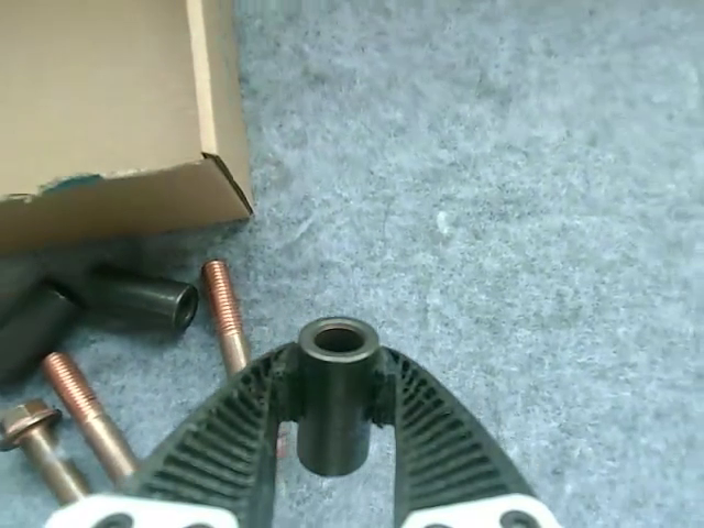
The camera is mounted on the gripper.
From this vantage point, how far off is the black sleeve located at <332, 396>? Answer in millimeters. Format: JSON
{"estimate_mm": 111}

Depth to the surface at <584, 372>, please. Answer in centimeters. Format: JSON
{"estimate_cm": 18.0}

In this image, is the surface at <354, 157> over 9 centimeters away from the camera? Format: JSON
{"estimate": true}

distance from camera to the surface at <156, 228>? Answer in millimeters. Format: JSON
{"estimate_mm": 187}

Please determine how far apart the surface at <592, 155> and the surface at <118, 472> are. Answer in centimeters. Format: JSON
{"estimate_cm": 20.8}

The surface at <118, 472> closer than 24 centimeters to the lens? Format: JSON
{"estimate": true}

